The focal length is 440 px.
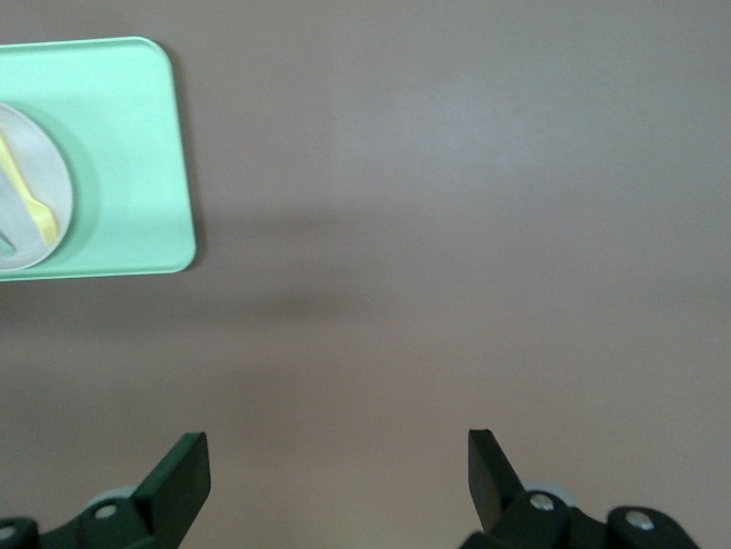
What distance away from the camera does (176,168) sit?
1.698ft

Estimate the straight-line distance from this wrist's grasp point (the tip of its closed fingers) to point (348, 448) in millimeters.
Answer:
468

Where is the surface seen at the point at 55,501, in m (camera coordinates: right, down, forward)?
(-0.453, 0.326, 0.634)

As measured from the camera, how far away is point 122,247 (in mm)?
541

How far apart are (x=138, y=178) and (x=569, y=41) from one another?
0.513 meters

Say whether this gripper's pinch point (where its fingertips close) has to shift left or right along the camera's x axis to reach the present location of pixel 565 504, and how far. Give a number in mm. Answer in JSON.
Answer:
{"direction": "right", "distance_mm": 58}

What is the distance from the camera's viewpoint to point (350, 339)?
1.845ft

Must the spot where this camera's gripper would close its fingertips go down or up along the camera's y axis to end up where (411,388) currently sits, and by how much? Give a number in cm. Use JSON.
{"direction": "down", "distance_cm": 8.6}

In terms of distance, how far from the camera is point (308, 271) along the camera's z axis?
0.544 m

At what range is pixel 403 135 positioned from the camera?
504 mm

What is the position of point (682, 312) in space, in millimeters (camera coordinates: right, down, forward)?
(387, 45, 539)

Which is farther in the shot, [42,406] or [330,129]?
[42,406]

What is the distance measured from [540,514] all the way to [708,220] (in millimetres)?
562

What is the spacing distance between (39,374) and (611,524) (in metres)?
0.703

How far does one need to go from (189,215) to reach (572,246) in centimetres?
46.1

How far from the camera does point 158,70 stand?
49.3 centimetres

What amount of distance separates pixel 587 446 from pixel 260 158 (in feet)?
1.833

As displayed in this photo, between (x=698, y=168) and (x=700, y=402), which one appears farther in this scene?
(x=700, y=402)

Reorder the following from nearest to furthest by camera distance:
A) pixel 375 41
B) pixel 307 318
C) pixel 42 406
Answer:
pixel 375 41 → pixel 307 318 → pixel 42 406

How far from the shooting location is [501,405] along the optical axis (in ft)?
1.888

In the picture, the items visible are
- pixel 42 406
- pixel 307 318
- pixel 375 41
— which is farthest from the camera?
pixel 42 406

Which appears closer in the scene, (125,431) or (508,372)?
(508,372)

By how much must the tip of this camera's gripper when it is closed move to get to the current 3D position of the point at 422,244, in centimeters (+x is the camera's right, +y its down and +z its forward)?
(7.5, -9.8, 36.8)

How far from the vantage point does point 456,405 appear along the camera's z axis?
578 millimetres

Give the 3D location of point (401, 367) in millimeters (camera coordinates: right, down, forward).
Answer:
(43, 117, 568)

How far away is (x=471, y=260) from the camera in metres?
0.534

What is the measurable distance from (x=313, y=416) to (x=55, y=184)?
42.8 cm
